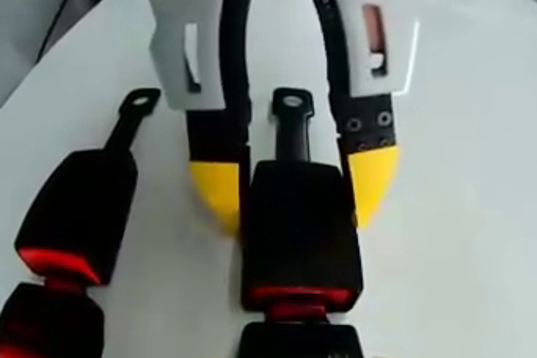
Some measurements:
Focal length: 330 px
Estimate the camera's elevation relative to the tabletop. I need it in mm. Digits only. 148
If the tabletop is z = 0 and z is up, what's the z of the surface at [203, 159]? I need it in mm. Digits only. 45
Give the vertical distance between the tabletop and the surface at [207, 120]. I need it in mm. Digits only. 61
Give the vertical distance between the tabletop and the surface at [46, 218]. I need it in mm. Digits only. 31
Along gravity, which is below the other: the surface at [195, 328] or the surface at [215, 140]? surface at [195, 328]
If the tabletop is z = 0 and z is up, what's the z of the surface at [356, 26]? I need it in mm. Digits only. 101
